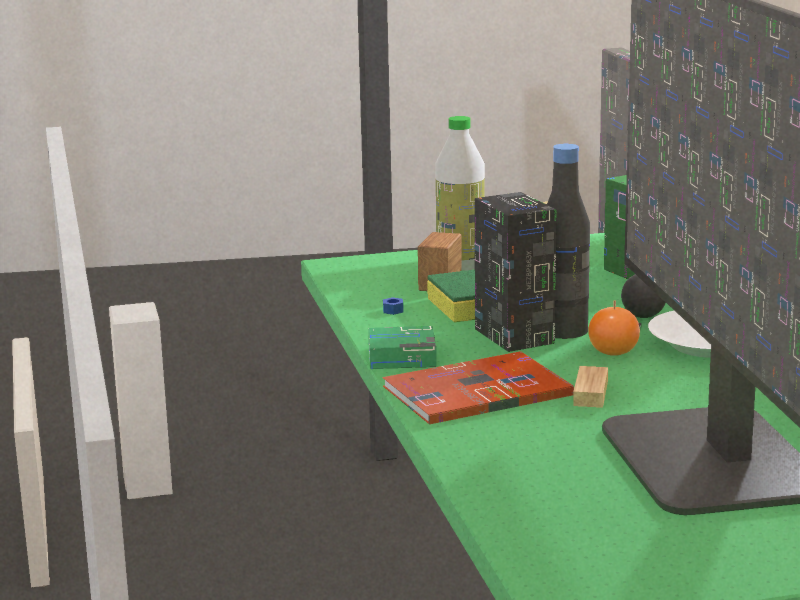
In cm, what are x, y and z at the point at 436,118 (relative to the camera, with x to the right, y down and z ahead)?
(12.6, -62.7, 533.7)

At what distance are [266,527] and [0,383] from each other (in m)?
1.22

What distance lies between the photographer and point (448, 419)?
164.3 centimetres

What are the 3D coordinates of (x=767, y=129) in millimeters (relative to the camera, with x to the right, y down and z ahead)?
(315, -146, 1324)

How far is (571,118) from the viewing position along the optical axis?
5.40m

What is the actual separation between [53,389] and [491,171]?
185.8 cm

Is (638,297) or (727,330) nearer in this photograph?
(727,330)

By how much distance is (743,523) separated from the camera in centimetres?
140.6

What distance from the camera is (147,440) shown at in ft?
11.71

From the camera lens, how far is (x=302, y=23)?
203.53 inches

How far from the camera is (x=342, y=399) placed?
4159 mm

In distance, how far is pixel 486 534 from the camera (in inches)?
54.98

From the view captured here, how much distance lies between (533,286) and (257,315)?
3.06 m

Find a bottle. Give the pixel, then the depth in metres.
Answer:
(570,245), 1.835 metres

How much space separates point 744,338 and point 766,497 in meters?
0.15

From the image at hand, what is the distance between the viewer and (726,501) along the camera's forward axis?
142.7 cm

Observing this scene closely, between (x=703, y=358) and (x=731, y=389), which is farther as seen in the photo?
(x=703, y=358)

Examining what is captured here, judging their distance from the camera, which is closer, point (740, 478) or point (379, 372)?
point (740, 478)
